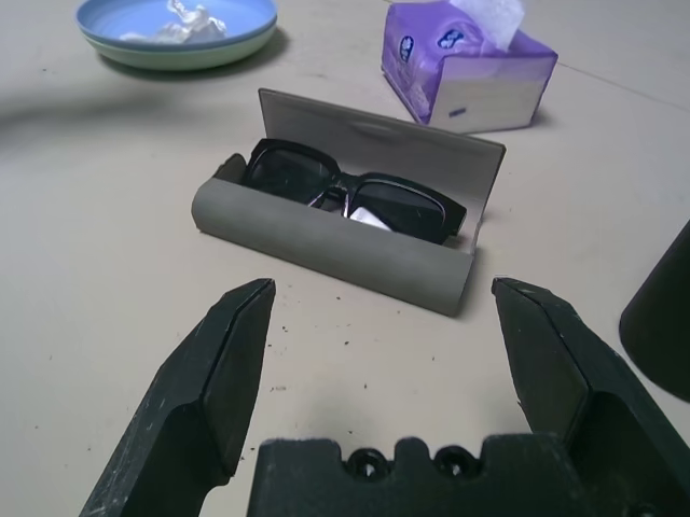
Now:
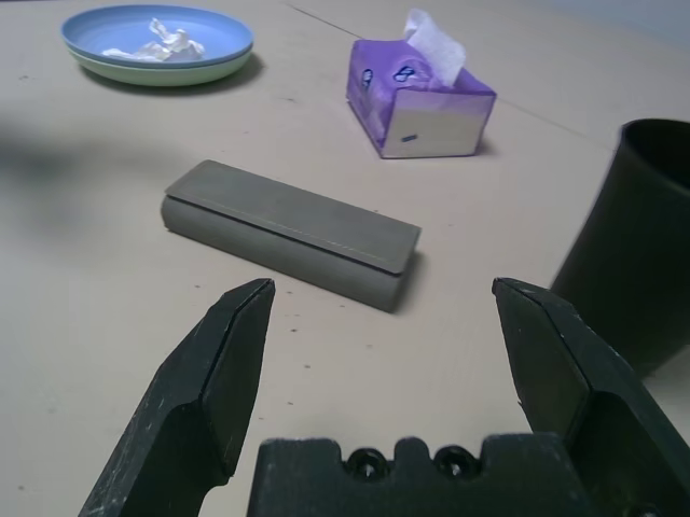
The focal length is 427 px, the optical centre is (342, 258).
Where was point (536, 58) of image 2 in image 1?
[588, 9]
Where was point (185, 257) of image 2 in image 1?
[222, 263]
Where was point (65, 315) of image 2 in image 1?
[98, 335]
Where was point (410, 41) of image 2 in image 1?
[453, 1]
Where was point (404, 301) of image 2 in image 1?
[469, 304]
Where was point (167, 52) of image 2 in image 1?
[187, 32]
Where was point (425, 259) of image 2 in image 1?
[486, 254]
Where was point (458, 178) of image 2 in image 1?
[514, 154]
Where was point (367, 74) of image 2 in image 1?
[406, 42]
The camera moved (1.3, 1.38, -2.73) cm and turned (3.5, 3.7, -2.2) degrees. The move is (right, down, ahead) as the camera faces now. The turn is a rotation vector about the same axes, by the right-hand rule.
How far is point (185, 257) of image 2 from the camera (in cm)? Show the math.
In image 1: (222, 263)
Lens distortion: small
Without the rotation = (222, 263) rotated by (-3.5, -3.7, 2.2) degrees = (191, 284)
Shift in y = 284 − 257 = 27 px
Pixels from centre = 284 − 258 = 26 px
Depth = (focal length × move down − pixels from centre × move ahead) / shift = (427 × 1.38 − 26 × (-2.73)) / 27 = (589.26 − (-70.98)) / 27 = 660.24 / 27 = 24.5 cm
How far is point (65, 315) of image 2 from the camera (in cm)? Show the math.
In image 1: (98, 335)
Lens distortion: small
Without the rotation = (98, 335) rotated by (-3.5, -3.7, 2.2) degrees = (53, 355)
Shift in y = 355 − 315 = 40 px
Pixels from centre = 355 − 258 = 97 px
Depth = (focal length × move down − pixels from centre × move ahead) / shift = (427 × 1.38 − 97 × (-2.73)) / 40 = (589.26 − (-264.81)) / 40 = 854.07 / 40 = 21.4 cm
